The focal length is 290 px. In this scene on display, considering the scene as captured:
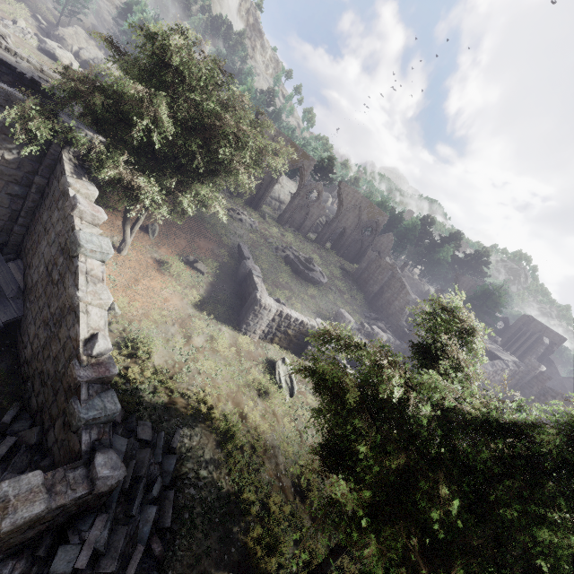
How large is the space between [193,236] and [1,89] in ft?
38.3

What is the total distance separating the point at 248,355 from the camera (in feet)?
52.4

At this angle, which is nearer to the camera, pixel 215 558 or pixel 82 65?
pixel 215 558

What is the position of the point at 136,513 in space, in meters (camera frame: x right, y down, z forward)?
(-3.82, 5.76, 7.30)

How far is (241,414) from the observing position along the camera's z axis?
1255 centimetres

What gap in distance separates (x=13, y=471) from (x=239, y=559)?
6389 mm

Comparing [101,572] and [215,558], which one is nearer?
[101,572]

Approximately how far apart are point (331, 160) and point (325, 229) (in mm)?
24486

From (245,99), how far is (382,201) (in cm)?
5111

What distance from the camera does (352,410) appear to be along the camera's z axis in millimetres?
6402

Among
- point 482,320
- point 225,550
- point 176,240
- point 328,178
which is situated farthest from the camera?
point 328,178

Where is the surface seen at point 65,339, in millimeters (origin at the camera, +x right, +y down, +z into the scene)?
(-5600, 1329, 7270)

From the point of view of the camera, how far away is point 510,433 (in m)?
5.55

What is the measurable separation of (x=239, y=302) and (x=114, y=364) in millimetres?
12022

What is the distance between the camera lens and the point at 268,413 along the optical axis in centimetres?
1367

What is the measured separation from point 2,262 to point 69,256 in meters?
4.12

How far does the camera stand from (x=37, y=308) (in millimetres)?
8508

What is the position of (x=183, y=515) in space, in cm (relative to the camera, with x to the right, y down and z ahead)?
(-303, 667, 838)

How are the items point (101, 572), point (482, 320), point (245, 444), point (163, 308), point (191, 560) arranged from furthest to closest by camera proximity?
1. point (482, 320)
2. point (163, 308)
3. point (245, 444)
4. point (191, 560)
5. point (101, 572)

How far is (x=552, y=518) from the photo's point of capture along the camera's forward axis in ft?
14.6

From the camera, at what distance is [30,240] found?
973 centimetres

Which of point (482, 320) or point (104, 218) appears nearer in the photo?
point (104, 218)

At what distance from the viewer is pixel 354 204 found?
4362 cm
